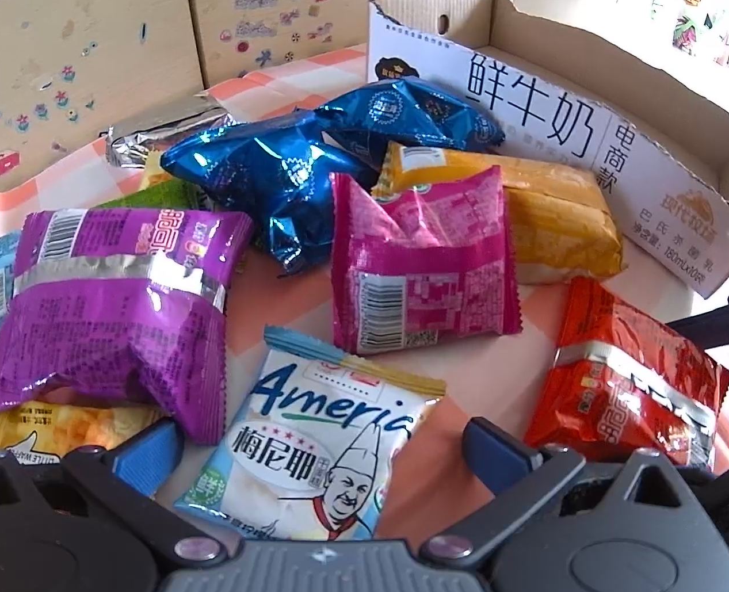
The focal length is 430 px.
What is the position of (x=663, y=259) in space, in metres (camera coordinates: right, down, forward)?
(0.177, -0.024, 0.207)

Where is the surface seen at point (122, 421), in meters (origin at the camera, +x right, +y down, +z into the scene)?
(-0.083, 0.043, 0.126)

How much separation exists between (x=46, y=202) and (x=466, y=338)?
0.281 meters

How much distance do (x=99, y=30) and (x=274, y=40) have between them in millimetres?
170

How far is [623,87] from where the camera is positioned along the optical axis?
1.024 feet

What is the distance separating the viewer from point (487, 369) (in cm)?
16.8

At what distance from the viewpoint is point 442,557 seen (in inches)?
2.23

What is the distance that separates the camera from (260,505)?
0.372 feet

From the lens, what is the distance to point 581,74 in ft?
1.100

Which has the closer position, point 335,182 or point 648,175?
point 335,182

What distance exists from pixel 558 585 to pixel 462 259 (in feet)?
0.371

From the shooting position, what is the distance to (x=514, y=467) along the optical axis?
9.9 cm

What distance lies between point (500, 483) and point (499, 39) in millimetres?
426

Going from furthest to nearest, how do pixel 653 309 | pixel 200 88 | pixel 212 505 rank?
1. pixel 200 88
2. pixel 653 309
3. pixel 212 505

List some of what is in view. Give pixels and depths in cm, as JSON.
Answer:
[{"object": "pink packet", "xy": [421, 263], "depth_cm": 14.6}, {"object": "stickered cabinet", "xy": [41, 68], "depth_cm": 22.2}, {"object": "purple packet", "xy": [122, 309], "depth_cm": 12.6}, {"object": "yellow packet", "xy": [553, 217], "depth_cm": 16.9}, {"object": "checkered tablecloth", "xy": [308, 325], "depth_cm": 17.5}, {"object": "silver packet", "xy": [168, 131], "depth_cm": 23.2}]

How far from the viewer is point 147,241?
141 millimetres

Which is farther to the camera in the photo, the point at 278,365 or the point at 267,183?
the point at 267,183

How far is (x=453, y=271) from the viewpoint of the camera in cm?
14.8
